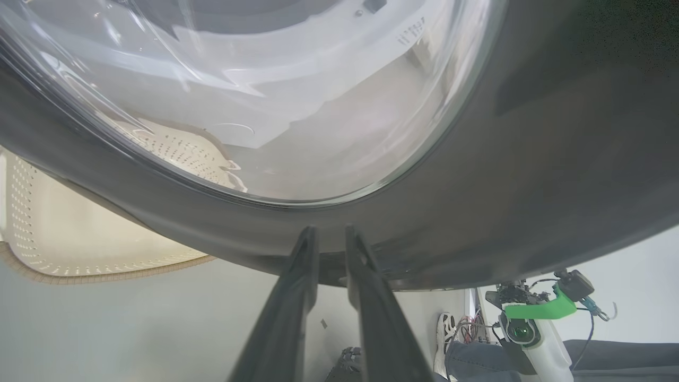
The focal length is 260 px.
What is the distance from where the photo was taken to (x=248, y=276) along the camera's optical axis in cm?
54.6

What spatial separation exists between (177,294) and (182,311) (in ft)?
0.102

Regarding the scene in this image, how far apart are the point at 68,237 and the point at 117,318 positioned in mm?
148

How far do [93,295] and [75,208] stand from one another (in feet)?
0.458

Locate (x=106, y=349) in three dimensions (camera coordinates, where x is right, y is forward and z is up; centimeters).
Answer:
(-35.6, 36.8, -25.0)

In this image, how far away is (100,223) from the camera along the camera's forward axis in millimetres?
413

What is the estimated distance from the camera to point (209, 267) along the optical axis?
0.504 meters

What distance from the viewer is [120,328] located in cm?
38.7

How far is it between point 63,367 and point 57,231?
0.194 metres

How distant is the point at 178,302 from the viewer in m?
0.451

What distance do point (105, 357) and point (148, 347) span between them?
0.058 m

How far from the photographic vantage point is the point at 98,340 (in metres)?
0.364

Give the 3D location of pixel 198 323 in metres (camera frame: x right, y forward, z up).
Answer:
(-0.260, 0.460, -0.252)

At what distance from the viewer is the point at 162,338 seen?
417 mm

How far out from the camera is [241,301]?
0.522 m

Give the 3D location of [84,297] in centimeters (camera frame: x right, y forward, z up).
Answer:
(-39.2, 37.1, -17.1)

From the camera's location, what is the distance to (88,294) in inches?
14.78

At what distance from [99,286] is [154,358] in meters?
0.146
